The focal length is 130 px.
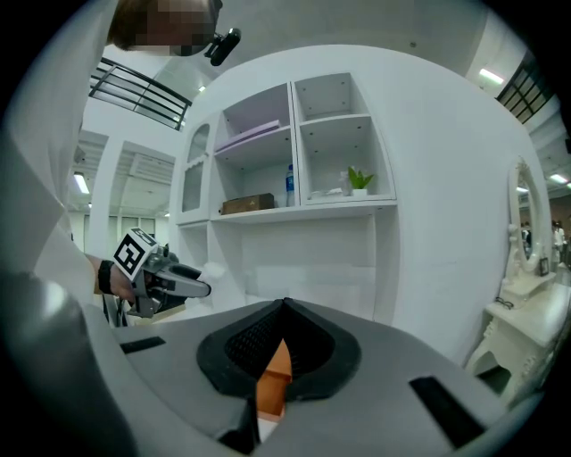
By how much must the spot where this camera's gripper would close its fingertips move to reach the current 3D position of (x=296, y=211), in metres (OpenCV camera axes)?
(0.041, -0.111, 0.315)

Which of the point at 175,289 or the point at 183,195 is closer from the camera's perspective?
the point at 175,289

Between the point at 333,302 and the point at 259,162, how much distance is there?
0.790m

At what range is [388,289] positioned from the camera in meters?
0.361

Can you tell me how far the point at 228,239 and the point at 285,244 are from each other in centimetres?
28.4

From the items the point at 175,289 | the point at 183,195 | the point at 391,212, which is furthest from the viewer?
the point at 183,195

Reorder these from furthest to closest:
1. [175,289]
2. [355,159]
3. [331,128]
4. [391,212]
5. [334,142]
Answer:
[355,159] → [334,142] → [331,128] → [391,212] → [175,289]

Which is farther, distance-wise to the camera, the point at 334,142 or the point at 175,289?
the point at 334,142

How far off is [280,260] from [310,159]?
0.535 meters

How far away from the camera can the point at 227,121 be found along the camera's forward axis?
23.98 inches

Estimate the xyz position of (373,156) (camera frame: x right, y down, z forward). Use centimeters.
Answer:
(31.7, -26.5, 40.3)

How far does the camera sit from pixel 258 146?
0.526m

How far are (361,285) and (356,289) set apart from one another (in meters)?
0.032

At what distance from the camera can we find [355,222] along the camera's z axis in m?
0.567

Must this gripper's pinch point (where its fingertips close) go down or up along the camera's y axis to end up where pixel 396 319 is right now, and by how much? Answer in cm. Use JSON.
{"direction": "down", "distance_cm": 22.2}

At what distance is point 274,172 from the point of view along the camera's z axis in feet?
2.279

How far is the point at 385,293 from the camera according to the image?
0.379m

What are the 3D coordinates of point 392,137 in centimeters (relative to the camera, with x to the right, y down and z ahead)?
(34.0, -29.7, 31.3)

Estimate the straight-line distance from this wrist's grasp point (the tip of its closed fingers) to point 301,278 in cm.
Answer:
57.7

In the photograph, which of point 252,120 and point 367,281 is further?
point 252,120

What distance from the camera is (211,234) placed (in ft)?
1.788

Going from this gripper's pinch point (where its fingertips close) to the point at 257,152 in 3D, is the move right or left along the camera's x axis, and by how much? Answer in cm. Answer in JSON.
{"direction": "left", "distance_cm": 12.6}

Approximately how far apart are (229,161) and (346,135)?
556mm

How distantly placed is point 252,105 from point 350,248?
88.6cm

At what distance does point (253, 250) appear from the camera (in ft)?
2.451

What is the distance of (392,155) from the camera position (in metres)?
0.312

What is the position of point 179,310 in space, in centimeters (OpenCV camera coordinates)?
(-64.0, 48.6, 61.3)
